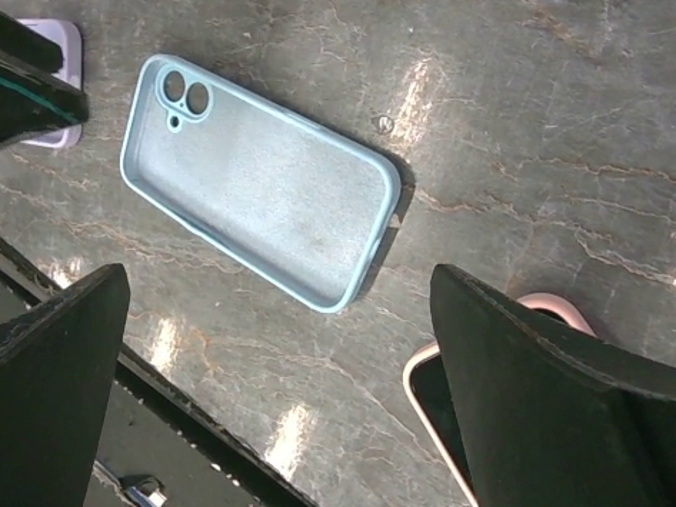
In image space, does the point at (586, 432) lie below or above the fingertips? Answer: Below.
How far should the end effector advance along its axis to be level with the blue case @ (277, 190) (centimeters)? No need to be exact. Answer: About 9 cm.
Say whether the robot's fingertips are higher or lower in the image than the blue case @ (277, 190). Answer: Lower.
